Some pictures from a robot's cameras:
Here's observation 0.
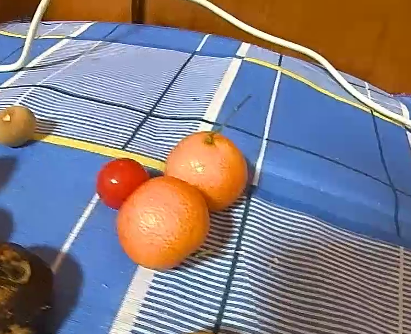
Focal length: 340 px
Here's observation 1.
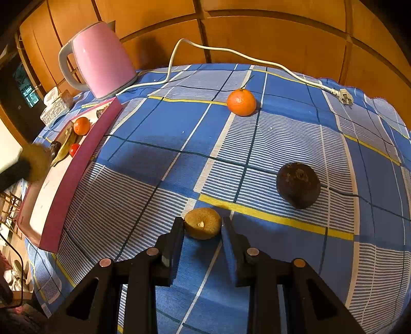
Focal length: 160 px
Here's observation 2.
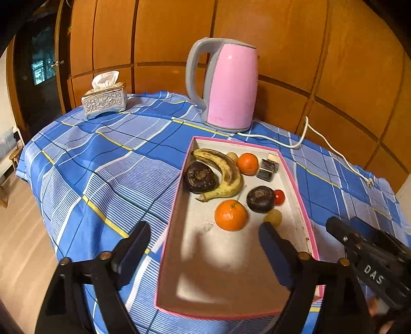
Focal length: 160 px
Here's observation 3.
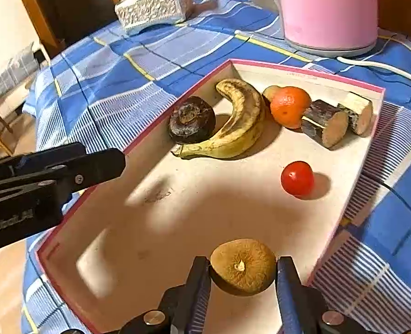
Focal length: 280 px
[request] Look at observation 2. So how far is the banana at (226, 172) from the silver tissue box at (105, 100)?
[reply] 0.494 m.
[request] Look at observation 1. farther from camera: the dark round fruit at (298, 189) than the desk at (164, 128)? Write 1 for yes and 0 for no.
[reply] 0
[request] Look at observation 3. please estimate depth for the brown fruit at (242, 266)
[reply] 0.109 m.
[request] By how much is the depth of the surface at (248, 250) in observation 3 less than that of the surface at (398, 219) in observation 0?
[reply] 0.074 m.
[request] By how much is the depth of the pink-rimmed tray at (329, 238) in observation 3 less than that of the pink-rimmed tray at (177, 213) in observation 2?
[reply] 0.056 m.
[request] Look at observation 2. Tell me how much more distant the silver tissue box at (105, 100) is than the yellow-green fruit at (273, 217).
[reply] 0.227 m.
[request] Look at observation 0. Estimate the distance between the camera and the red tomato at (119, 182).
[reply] 0.153 m.
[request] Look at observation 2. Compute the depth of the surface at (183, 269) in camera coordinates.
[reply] 0.156 m.
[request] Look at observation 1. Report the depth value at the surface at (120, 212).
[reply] 0.144 m.
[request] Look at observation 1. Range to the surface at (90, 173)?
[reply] 0.183 m.
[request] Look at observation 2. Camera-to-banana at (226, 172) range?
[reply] 0.250 m.
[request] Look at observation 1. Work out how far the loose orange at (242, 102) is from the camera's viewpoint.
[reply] 0.184 m.
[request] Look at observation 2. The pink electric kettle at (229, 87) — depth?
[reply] 0.319 m.
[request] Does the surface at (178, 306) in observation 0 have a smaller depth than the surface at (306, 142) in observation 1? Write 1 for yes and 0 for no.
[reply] 1
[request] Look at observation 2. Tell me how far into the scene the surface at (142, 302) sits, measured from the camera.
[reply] 0.127 m.
